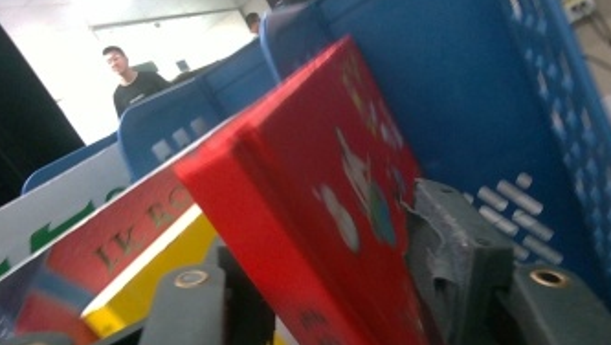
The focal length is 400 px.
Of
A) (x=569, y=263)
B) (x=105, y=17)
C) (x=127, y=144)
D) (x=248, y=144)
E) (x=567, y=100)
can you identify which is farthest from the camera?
(x=105, y=17)

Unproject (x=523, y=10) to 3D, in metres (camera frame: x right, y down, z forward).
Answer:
(0.085, -0.063, 0.156)

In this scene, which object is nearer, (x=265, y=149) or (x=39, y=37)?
(x=265, y=149)

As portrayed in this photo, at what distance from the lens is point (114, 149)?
0.636 ft

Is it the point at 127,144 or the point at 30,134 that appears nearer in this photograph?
the point at 127,144

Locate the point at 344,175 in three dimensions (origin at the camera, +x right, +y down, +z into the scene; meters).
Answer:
(0.009, 0.001, 0.090)

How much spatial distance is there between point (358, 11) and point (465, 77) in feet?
0.21

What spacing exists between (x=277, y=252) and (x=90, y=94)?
449.6 cm

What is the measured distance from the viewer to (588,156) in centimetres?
15.0

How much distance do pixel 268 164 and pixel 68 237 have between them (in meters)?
0.09

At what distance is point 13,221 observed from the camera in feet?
0.52

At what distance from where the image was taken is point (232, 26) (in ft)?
15.60

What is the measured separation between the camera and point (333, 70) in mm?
138

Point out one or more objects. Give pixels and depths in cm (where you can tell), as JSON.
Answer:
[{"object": "person", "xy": [131, 79]}, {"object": "red book", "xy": [325, 204], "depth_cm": 7.4}]

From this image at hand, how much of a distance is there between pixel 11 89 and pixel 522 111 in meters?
1.55

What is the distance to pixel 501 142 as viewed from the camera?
21.5cm

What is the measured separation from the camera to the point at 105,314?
0.359 ft

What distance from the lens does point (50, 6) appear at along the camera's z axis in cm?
374.9
